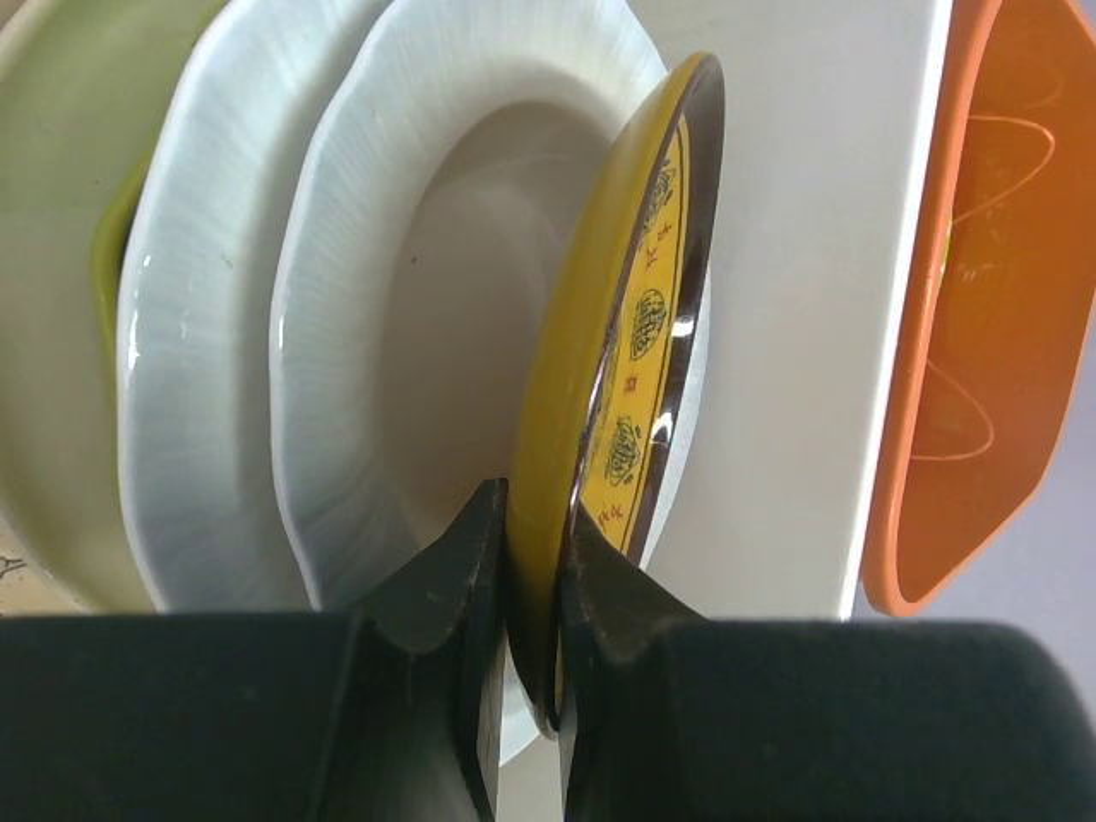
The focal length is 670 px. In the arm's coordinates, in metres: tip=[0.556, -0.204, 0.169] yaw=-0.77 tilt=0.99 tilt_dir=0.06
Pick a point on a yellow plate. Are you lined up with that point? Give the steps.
Yellow plate: pixel (622, 435)
Where the gripper would land if lowered straight down: (453, 474)
Gap right in the picture ≈ 0.060 m
Gap up in the picture ≈ 0.001 m
Picture right, in the arm's axes = (cos(yaw), sin(yaw)) = (cos(-0.77), sin(-0.77)) = (0.718, -0.696)
Picture up, in the arm's axes = (-sin(yaw), cos(yaw)) = (0.696, 0.718)
Move = gap right × picture right + gap up × picture up = 0.060 × (0.718, -0.696) + 0.001 × (0.696, 0.718) = (0.044, -0.041) m
Goal = tip + move = (0.556, -0.204) + (0.044, -0.041) = (0.600, -0.245) m
Distance to move = √(0.044² + (-0.041)²) = 0.060 m
Lined up (within 0.02 m)? 0.060 ≥ 0.02, so no
